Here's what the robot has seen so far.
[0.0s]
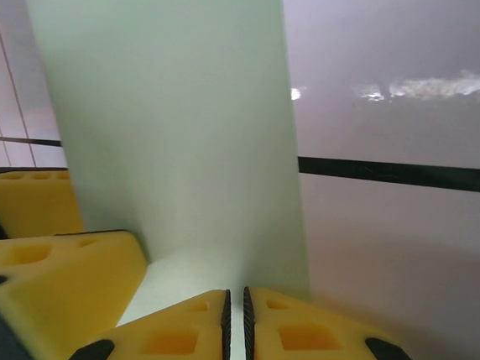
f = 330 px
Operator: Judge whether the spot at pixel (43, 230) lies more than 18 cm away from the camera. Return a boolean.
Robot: False
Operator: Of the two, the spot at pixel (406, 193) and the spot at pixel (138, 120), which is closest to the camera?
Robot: spot at pixel (406, 193)
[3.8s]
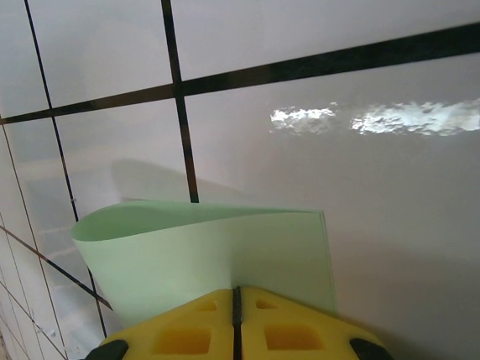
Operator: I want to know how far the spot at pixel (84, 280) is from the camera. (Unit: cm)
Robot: 18.6
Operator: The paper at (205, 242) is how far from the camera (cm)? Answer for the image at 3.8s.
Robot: 9.2
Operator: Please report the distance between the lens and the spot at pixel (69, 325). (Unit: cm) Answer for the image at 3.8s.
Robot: 23.7
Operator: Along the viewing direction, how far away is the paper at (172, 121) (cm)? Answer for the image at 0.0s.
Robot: 10.3
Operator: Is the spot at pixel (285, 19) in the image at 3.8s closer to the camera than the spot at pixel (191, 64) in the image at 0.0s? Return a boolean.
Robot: True
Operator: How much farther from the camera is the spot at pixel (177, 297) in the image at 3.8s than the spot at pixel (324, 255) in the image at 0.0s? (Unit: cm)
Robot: 2.3
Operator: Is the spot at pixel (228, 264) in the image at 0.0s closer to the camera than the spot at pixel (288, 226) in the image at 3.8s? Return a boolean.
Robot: False
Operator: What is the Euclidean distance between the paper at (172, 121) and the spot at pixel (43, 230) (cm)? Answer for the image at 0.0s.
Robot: 8.6
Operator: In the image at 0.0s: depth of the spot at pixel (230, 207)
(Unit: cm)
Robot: 9.8
